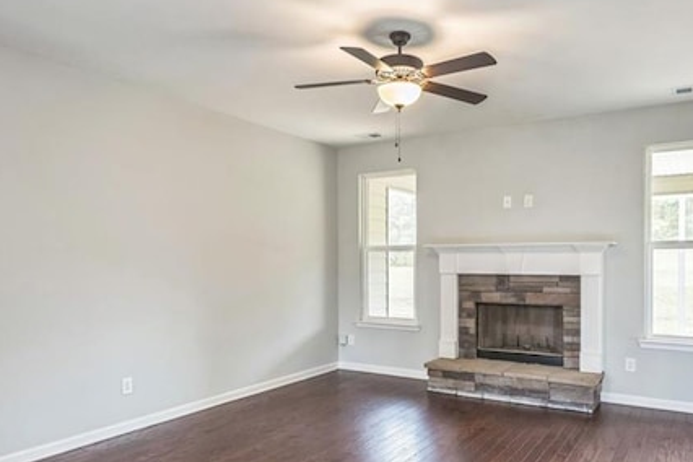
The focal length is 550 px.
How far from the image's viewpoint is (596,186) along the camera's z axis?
16.4 ft

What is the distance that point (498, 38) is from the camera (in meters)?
3.31

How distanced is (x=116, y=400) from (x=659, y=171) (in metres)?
4.88

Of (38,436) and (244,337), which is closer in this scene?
(38,436)

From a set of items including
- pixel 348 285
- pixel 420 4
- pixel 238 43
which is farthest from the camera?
pixel 348 285

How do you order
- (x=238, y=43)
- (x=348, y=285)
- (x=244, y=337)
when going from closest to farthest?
(x=238, y=43), (x=244, y=337), (x=348, y=285)

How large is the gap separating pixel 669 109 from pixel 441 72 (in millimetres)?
2806

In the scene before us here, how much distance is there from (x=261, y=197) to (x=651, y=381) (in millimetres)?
4006

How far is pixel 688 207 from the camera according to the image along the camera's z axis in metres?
4.61

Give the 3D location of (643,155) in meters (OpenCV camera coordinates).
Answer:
(2.63, -0.67, 4.76)

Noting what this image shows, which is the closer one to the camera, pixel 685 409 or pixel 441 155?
pixel 685 409

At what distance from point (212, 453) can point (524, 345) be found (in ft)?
10.4

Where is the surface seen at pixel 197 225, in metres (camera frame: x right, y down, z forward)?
(-1.29, -0.04, 4.90)

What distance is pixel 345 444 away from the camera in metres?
3.87

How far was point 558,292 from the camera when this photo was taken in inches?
200

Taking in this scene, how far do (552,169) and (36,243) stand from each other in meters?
4.33

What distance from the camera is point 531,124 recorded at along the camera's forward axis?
5.35m

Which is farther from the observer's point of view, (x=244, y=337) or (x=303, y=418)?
(x=244, y=337)

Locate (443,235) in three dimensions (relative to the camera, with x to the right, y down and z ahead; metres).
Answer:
(1.05, 0.05, 5.87)

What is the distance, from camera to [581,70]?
12.6 feet

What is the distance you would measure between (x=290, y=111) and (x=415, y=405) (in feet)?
9.39

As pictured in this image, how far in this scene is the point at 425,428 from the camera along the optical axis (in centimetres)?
419

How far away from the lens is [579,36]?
325 centimetres
